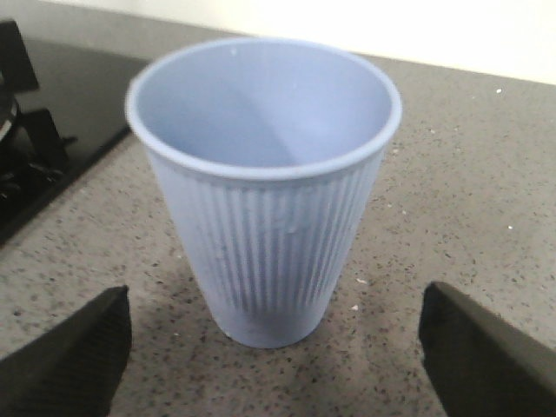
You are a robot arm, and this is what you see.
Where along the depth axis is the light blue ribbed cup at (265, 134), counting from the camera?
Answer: 7.0 inches
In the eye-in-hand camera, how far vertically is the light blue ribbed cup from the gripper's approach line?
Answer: 1.3 inches up
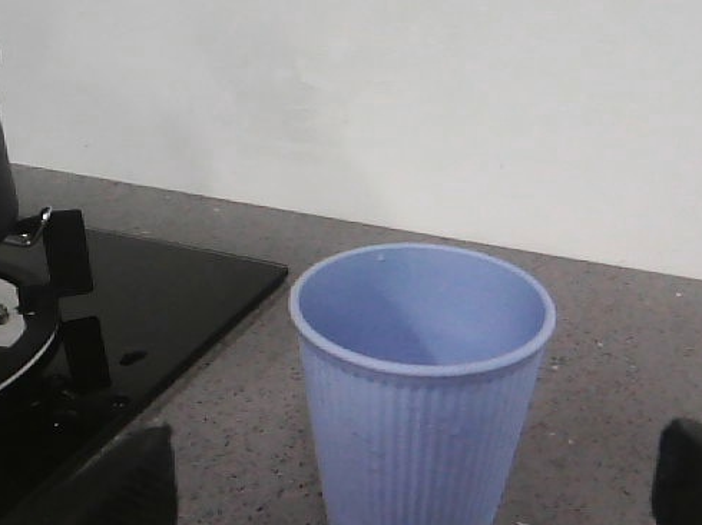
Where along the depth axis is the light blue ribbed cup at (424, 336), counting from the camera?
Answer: 10.3 inches
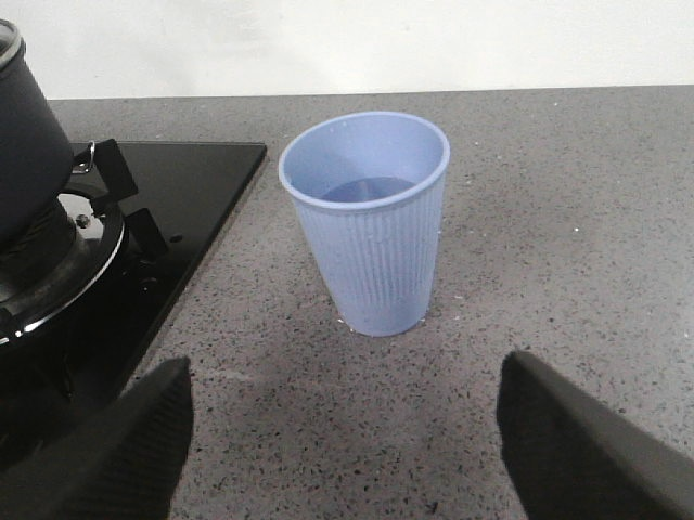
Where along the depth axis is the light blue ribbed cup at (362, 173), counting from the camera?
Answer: 11.0 inches
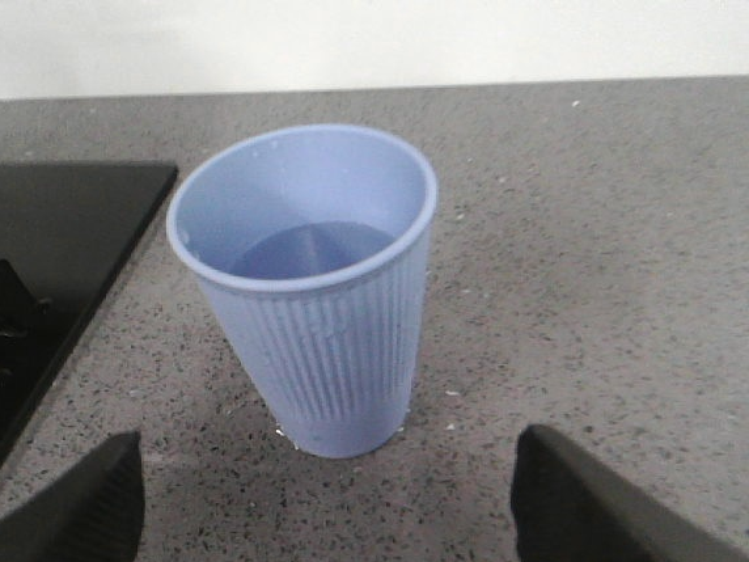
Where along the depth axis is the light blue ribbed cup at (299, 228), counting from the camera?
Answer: 8.8 inches
